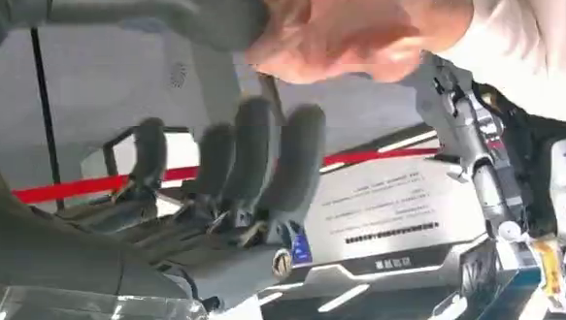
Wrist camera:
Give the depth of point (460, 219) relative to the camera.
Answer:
7.17 m.
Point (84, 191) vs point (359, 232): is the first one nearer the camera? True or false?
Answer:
True.
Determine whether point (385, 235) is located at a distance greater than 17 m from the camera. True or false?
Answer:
False.
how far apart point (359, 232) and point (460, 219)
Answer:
1.80 m.
